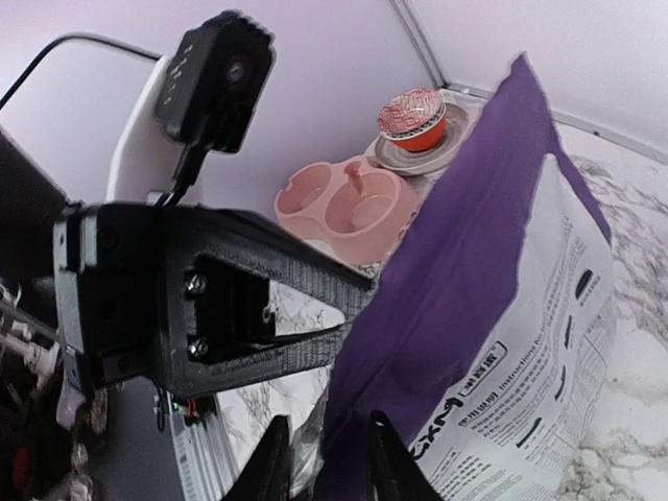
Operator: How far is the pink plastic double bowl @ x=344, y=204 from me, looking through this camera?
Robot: 59.3 centimetres
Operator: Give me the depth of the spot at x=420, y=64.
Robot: 71.0 centimetres
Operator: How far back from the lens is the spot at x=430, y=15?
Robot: 58.8 centimetres
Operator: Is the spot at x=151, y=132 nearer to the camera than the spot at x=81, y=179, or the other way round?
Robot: the spot at x=151, y=132
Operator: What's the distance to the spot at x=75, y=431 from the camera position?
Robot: 68.9 centimetres
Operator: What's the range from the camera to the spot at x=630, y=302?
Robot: 27.7 centimetres
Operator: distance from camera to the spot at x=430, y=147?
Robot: 57.0 centimetres
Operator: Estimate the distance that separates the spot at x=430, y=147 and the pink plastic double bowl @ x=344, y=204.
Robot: 17.4 centimetres
